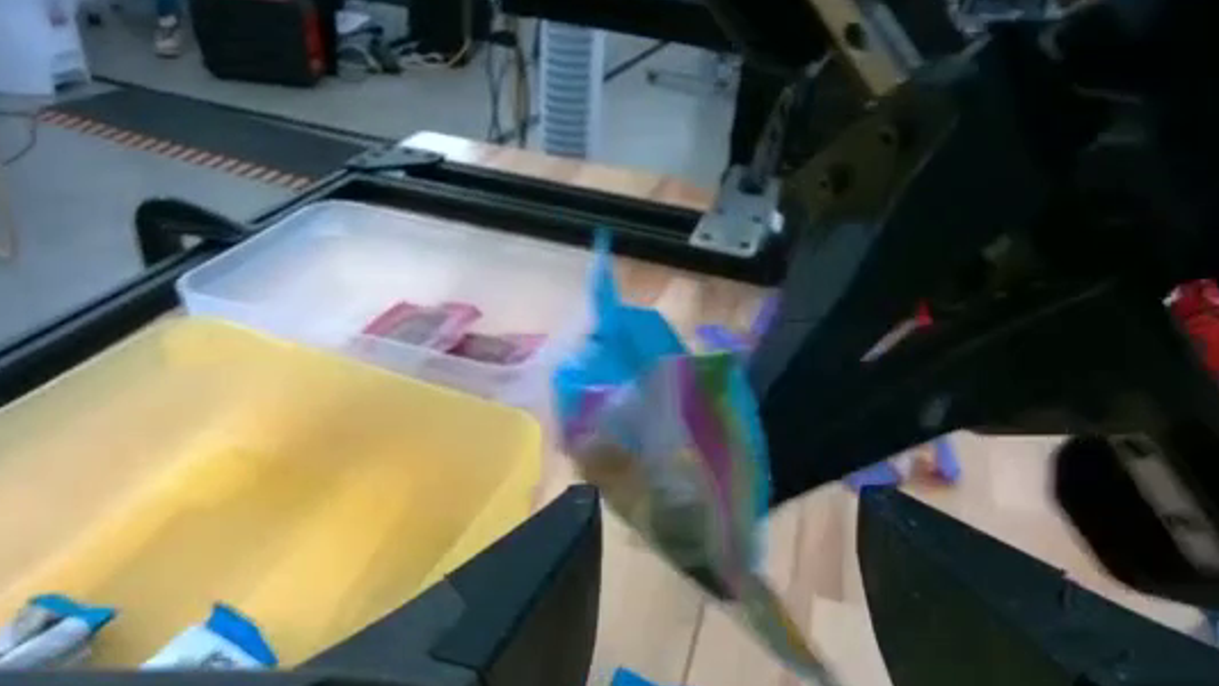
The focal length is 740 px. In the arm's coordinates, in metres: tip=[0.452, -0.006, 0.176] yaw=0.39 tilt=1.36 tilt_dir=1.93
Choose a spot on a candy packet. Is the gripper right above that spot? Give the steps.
Candy packet: at (671, 458)
Where the gripper would land: (733, 515)
Gap right in the picture ~ -0.012 m
Gap up in the picture ~ -0.002 m
Picture right, in the arm's axes = (cos(yaw), sin(yaw)) = (cos(0.39), sin(0.39)) = (0.925, 0.380)
Picture up, in the arm's axes = (-sin(yaw), cos(yaw)) = (-0.380, 0.925)
Move = gap right * picture right + gap up * picture up = -0.012 * (0.925, 0.380) + (-0.002) * (-0.380, 0.925) = (-0.010, -0.006) m
Target = tip + move = (0.452, -0.006) + (-0.010, -0.006) = (0.442, -0.012) m
Length of the move = sqrt((-0.010)**2 + (-0.006)**2) = 0.012 m
Lined up (within 0.02 m)? 0.012 < 0.02, so yes
